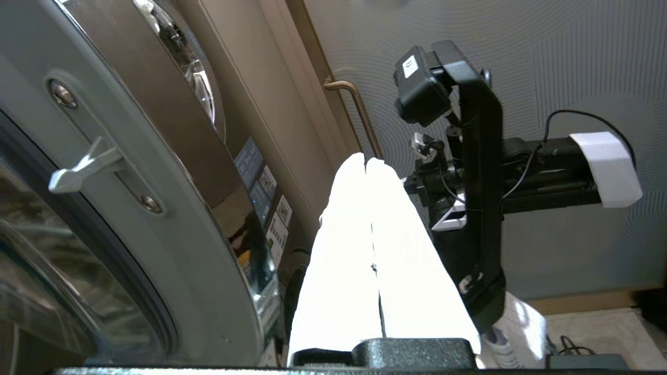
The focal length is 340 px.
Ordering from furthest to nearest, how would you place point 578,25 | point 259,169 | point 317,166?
point 317,166 → point 259,169 → point 578,25

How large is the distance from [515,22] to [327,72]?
447mm

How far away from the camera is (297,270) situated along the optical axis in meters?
1.242

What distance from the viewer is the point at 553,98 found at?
84.7cm

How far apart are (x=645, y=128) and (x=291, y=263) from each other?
1074mm

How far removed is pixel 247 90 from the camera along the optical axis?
3.693 feet

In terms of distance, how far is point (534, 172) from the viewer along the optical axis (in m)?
0.568

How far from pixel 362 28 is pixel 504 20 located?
1.061 feet

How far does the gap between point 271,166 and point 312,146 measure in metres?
0.379

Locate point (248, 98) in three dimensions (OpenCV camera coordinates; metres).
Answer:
(-0.283, -0.308, 1.136)

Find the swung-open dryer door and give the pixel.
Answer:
(131, 208)

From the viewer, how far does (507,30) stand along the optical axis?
30.81 inches

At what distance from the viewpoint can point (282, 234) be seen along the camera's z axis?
118.8 centimetres

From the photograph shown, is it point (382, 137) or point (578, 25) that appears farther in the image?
point (382, 137)

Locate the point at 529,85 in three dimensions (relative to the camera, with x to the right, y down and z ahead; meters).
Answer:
(0.484, -0.261, 0.839)

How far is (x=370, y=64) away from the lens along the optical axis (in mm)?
871

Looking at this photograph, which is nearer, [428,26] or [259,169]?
[428,26]

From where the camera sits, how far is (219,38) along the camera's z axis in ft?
3.233
